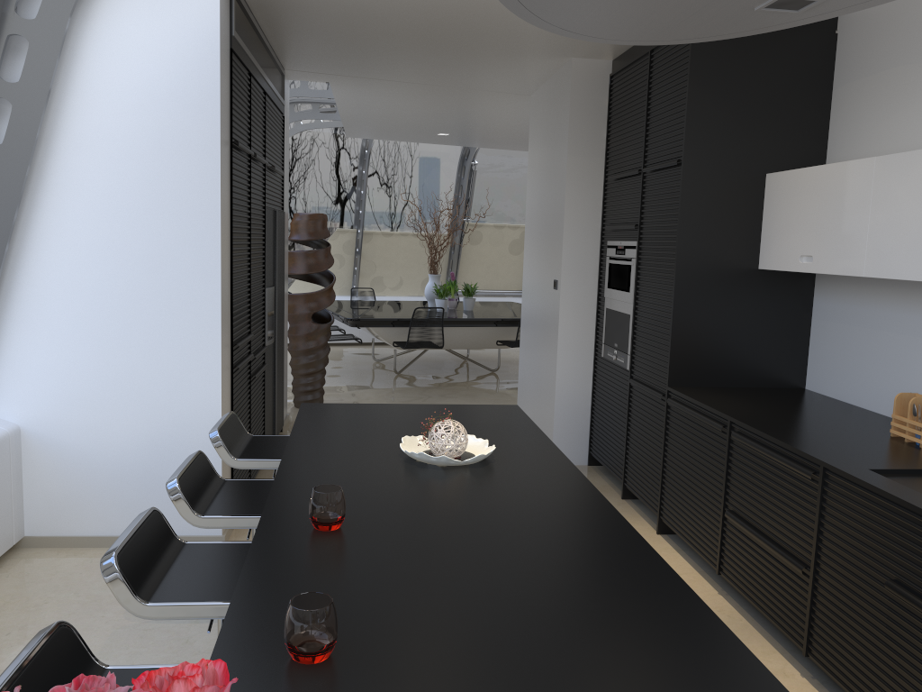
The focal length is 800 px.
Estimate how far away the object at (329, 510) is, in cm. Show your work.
Opposite edges: (327, 484), (327, 531)
Physical size ≈ 12.3 cm
Size in the image = 531 - 484 = 47 px
Depth = focal length × physical size / size in the image = 800 × 12.3 / 47 = 209.4 cm
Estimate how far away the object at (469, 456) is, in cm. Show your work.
Opposite edges: (400, 448), (496, 447)
Physical size ≈ 34.0 cm
Size in the image = √((496 - 400)² + (448 - 447)²) = 96 px
Depth = focal length × physical size / size in the image = 800 × 34.0 / 96 = 283.3 cm
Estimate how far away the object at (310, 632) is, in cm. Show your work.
Opposite edges: (310, 591), (310, 663)
Physical size ≈ 13.0 cm
Size in the image = 663 - 591 = 72 px
Depth = focal length × physical size / size in the image = 800 × 13.0 / 72 = 144.4 cm
